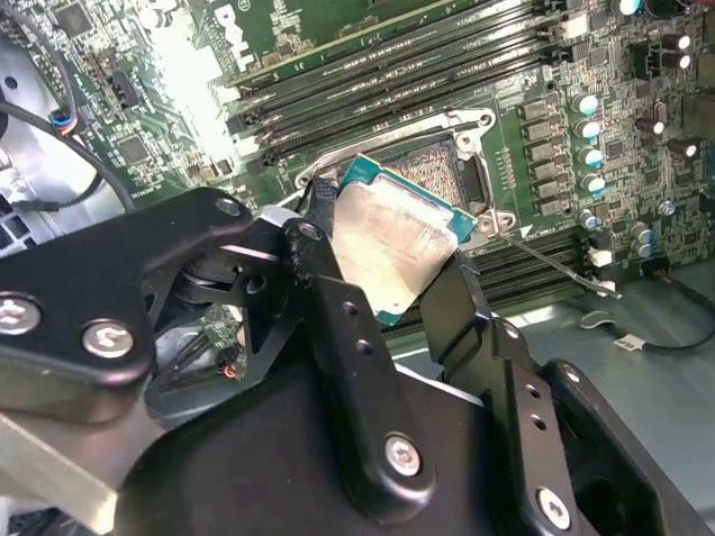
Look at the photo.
- What distance is the surface at (200, 389) from the camera at in centimeters?
= 31.4
- Tell me the distance from the viewpoint to the surface at (443, 497). Answer in centimeters.
= 6.7
- How long would a straight line from the surface at (622, 39) to the surface at (524, 252) be in centimeters?
= 10.9
- which one closer to camera, the surface at (519, 472) or the surface at (693, 91)?
= surface at (519, 472)
- What's nearer the camera in this picture, the surface at (622, 39) or the surface at (524, 252)?
= surface at (622, 39)
- In this picture, how far from the camera is the surface at (379, 427) in centimeters?
= 6.4
- What distance is there between the surface at (379, 427) and the surface at (693, 91) in centimeters?
= 23.5
